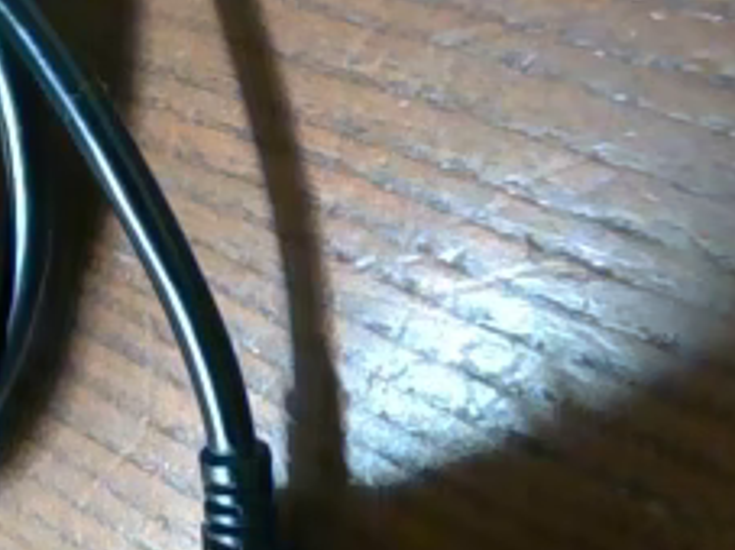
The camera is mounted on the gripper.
The distance from the camera to the point at 328,541 is 9.9cm.
The real-world distance between the point at 309,88 and the point at 730,376 is approximately 4.2cm.
Between the point at 522,37 and the point at 367,373, the distance is 3.1cm.
The distance from the camera to the point at 730,376 is 8.1cm.
Between the point at 328,541 and the point at 649,63, the distance is 5.1cm.
